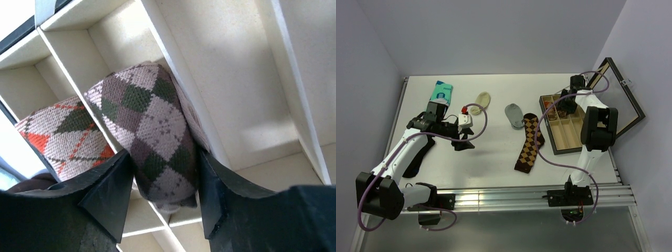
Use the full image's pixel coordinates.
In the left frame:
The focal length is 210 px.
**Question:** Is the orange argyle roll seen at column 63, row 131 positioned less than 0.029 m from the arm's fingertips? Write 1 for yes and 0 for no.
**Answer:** 0

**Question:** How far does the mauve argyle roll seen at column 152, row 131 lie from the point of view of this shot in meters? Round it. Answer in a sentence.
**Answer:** The depth is 0.12 m.

